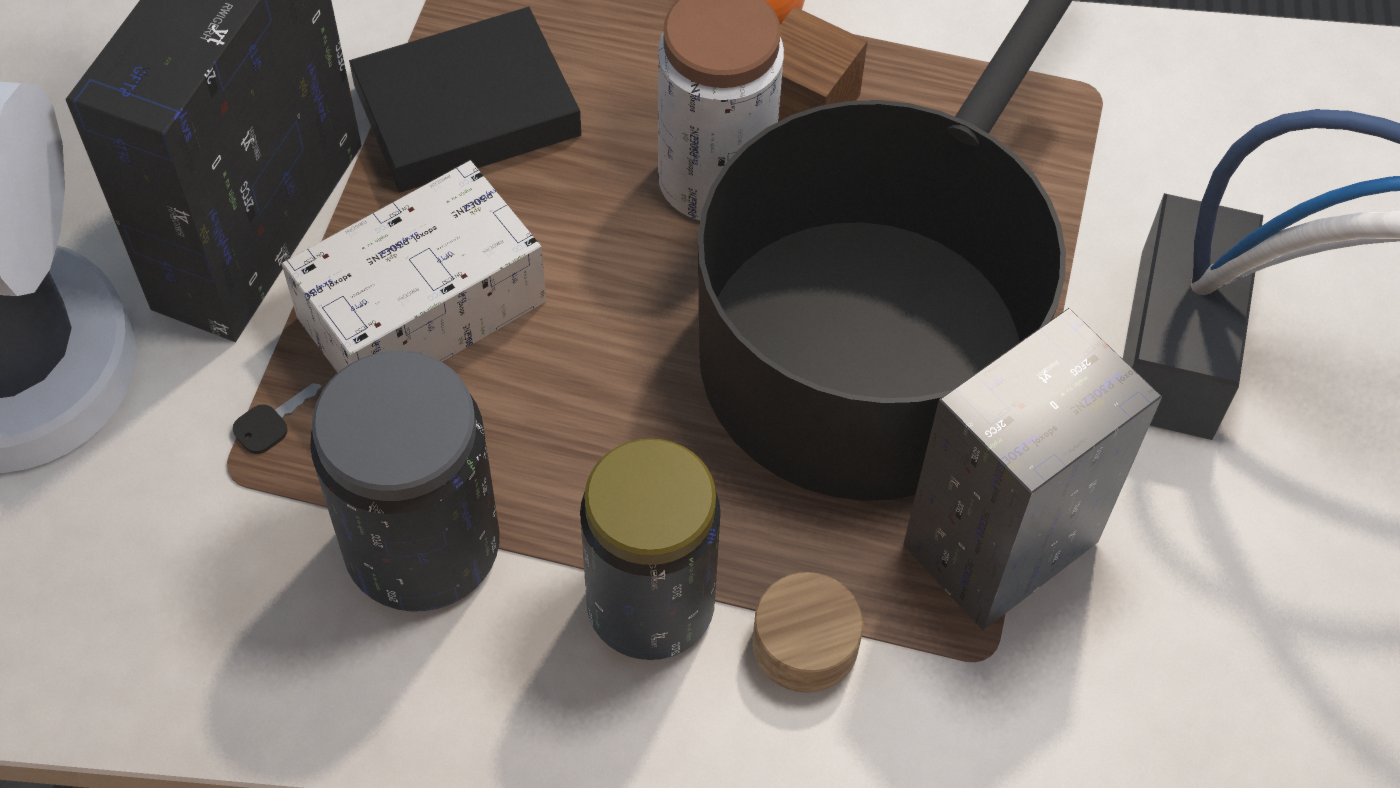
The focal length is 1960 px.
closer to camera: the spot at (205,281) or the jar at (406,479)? the jar at (406,479)
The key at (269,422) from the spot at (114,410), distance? My estimate is 90 mm.
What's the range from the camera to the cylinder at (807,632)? Approximately 1040 mm.
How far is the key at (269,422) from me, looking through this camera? It's 1128 mm away.
